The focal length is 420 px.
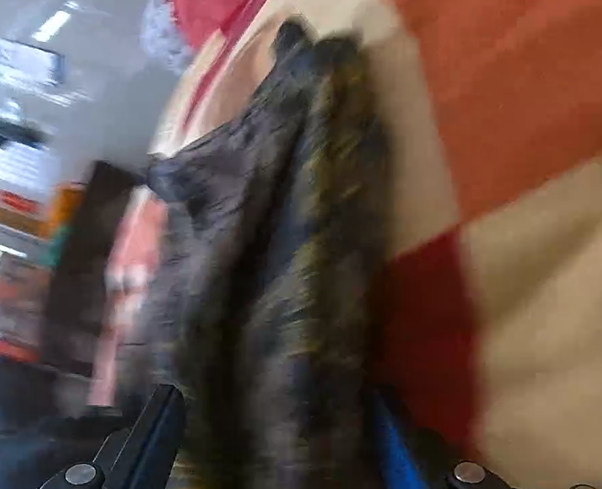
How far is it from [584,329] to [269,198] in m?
0.103

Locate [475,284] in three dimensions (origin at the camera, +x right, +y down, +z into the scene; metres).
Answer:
(0.048, 0.010, 0.106)

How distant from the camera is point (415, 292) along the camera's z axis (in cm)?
11.9

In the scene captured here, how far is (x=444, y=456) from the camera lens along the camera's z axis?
8.0 centimetres

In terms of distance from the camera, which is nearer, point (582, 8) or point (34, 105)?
point (582, 8)

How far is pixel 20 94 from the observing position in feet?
4.923

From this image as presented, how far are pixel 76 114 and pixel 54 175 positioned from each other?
1.752 feet

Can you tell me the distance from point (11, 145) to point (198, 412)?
2.319 m

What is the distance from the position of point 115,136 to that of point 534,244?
2005 millimetres

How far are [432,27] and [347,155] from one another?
0.061 metres

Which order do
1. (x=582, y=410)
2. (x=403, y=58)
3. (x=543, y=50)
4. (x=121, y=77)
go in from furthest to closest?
(x=121, y=77), (x=403, y=58), (x=543, y=50), (x=582, y=410)

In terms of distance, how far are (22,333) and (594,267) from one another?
236.9 centimetres

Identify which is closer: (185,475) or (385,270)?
(185,475)

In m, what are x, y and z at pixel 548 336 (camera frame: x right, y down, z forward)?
(0.062, 0.021, 0.088)

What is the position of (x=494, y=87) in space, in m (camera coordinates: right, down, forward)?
(0.059, -0.049, 0.110)

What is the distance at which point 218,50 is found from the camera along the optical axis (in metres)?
0.466

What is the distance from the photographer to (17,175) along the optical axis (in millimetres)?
1983

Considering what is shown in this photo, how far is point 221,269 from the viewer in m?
0.131

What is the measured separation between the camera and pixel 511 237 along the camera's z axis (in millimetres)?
101

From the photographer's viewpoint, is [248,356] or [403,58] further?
[403,58]

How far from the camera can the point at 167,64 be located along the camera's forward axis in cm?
107.1

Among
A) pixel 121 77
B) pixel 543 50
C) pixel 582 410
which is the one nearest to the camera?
pixel 582 410

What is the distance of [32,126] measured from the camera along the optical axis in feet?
5.517
